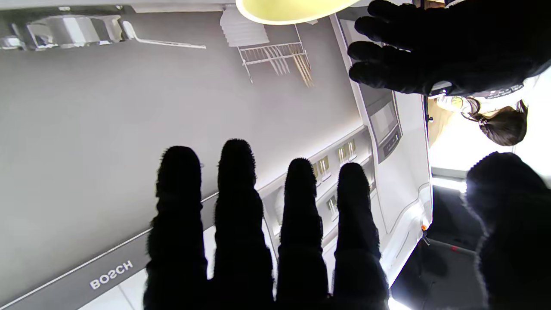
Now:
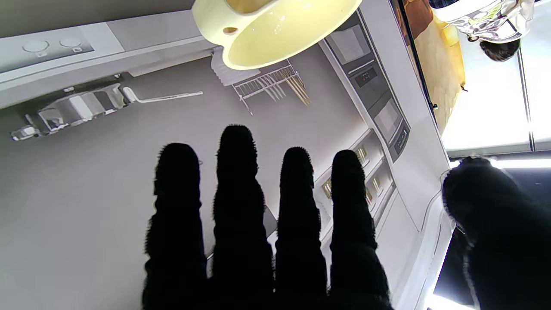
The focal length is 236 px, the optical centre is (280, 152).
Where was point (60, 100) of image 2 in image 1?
[53, 18]
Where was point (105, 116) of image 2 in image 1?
[99, 46]
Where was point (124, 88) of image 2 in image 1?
[124, 22]
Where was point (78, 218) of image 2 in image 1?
[52, 145]
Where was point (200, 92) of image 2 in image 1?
[203, 46]
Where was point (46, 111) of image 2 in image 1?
[35, 26]
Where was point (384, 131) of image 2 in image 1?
[377, 131]
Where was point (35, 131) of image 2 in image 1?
[20, 43]
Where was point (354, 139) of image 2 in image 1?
[347, 132]
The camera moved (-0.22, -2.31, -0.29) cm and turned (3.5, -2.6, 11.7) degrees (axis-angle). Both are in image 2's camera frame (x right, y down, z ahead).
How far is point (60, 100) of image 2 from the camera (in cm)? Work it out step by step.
Same point in image 1: (53, 18)
Lens distortion: too large to triangulate
Depth by eye ≈ 34.9 cm
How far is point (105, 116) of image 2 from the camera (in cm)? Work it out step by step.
Same point in image 1: (99, 46)
Lens distortion: small
Without the rotation = (99, 46) rotated by (-3.5, 2.6, -11.7) degrees = (104, 101)
Disparity in y = 101 − 116 = -15 px
Pixels from centre = 101 − 152 = -51 px
Depth = (focal length × move down − pixels from centre × move ahead) ÷ disparity = (236 × (-2.31) − (-51) × (-0.29)) ÷ (-15) = (-545.16 − 14.79) ÷ (-15) = -559.95 ÷ (-15) = 37.3 cm
